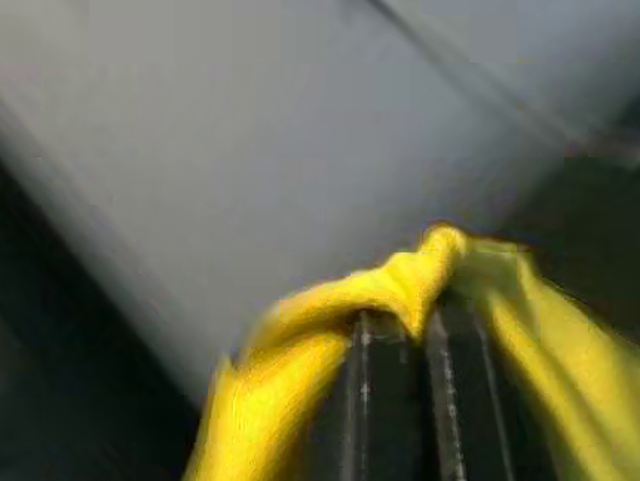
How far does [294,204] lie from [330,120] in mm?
80

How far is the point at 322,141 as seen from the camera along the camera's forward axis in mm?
513

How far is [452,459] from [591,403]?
0.106 ft

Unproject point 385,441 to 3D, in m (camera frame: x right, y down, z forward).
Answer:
(0.008, 0.023, 0.071)

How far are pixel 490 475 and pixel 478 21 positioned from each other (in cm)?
44.3

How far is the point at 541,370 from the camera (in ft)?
0.30

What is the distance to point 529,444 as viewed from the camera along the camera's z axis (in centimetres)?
7.4

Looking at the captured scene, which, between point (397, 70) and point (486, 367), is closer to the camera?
point (486, 367)

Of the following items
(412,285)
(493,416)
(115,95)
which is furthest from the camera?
(115,95)

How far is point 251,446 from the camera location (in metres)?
0.09

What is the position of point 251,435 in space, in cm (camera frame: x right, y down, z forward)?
(-1.0, 2.9, 9.2)

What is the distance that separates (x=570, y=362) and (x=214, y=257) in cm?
50.4

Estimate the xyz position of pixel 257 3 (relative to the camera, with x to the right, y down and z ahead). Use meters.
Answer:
(-0.052, -0.196, 0.498)

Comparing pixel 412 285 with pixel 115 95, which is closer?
pixel 412 285

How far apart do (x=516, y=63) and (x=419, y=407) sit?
0.43 meters

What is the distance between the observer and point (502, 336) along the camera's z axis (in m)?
0.10

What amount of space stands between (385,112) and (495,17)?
0.358 feet

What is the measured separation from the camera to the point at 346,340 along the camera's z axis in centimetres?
9.5

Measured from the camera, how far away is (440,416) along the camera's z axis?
7.5cm

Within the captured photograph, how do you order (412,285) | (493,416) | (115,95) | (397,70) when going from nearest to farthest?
(493,416)
(412,285)
(397,70)
(115,95)

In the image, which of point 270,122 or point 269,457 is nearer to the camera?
point 269,457

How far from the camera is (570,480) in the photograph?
8.2 centimetres

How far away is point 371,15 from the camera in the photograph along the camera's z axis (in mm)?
475
